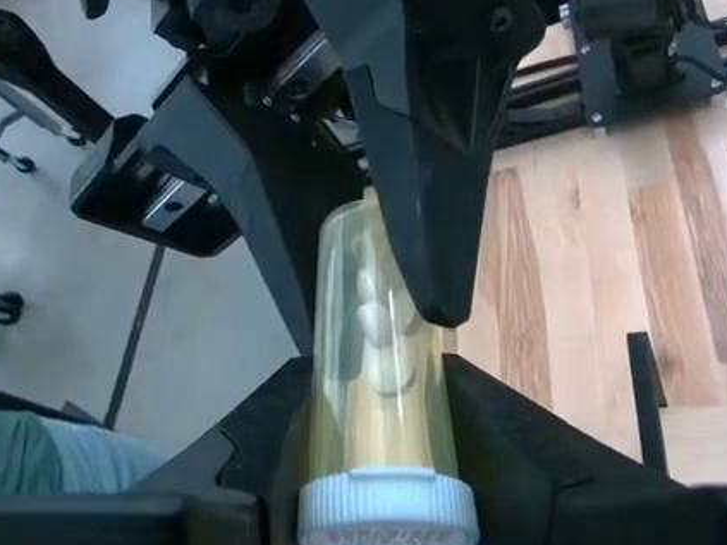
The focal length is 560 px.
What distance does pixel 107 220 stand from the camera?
0.183 meters

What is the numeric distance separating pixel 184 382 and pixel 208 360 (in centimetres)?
12.8

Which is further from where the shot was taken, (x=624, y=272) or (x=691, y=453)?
(x=624, y=272)

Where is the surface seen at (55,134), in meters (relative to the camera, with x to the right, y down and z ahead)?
(-2.026, -0.906, 3.501)

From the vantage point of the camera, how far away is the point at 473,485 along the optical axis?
0.287 ft

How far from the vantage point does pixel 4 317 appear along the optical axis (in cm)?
287.6

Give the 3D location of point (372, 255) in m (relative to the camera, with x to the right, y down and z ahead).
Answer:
(0.001, -0.003, 0.107)

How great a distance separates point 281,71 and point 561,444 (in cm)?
12.2

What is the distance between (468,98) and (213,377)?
197.5 cm

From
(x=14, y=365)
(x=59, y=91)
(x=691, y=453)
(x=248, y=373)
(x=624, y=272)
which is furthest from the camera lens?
(x=14, y=365)

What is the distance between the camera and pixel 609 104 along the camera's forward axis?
24.45 inches

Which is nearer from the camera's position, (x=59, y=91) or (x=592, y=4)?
(x=592, y=4)

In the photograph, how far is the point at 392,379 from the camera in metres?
0.088

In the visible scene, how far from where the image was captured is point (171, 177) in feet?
0.591

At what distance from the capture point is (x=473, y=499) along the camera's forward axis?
0.280 feet

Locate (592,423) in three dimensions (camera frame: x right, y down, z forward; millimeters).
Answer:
(197, 132, 496)

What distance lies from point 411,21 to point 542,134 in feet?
1.992

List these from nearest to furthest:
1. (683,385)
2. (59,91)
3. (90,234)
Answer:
(683,385) < (59,91) < (90,234)

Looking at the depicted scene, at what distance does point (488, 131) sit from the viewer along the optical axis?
0.413 ft

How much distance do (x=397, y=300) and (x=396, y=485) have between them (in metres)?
0.034

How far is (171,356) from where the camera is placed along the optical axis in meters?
2.133

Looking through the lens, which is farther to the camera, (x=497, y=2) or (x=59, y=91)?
(x=59, y=91)

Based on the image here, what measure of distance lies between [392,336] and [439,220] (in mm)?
24
